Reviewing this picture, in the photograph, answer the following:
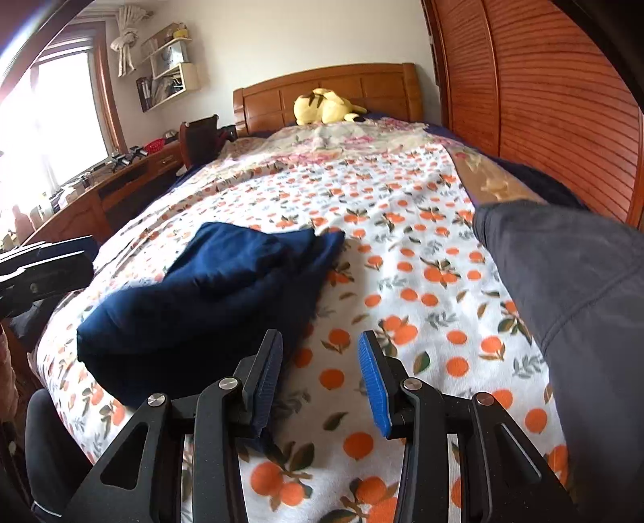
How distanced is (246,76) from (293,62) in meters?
0.442

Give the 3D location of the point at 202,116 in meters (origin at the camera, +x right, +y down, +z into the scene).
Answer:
(-1.146, -1.563, 1.910)

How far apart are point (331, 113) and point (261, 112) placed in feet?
2.612

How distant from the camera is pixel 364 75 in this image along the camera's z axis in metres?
1.433

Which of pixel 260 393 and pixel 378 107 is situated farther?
pixel 378 107

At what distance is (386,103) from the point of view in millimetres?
1522

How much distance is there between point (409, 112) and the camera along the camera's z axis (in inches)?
60.05

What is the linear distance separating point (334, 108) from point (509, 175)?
1238 millimetres

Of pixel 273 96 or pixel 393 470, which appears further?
pixel 273 96

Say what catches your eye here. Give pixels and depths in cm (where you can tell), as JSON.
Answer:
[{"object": "yellow plush toy", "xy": [322, 107], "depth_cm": 135.8}, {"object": "desk", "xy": [81, 193]}, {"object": "dark grey garment", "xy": [572, 290]}]

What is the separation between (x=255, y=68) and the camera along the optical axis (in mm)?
1570

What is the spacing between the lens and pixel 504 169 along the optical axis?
47.2cm

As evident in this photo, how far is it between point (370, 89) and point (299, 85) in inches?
21.58

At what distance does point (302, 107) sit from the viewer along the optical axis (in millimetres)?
1374

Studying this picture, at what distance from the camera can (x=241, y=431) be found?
6.4 centimetres

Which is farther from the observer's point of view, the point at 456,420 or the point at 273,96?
the point at 273,96

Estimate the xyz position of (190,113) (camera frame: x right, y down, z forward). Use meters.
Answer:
(-1.286, -1.623, 1.882)

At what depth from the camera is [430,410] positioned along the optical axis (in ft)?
0.212
